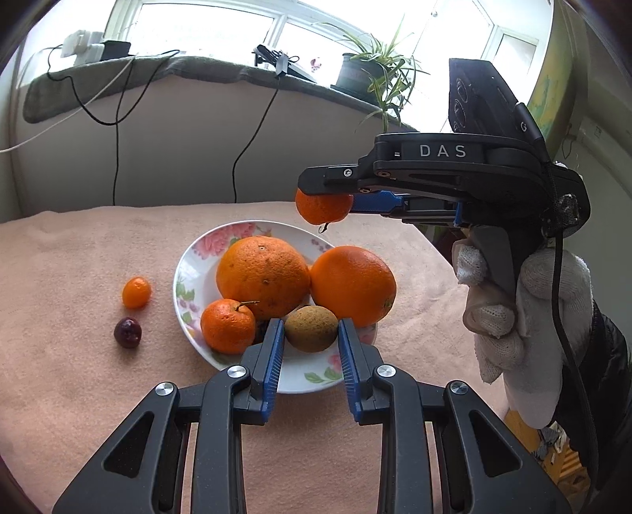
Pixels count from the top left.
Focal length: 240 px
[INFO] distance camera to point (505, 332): 93 mm
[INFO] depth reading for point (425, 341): 243 mm
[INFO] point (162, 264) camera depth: 202 mm
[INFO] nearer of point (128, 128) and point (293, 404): point (293, 404)
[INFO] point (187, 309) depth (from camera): 154 mm
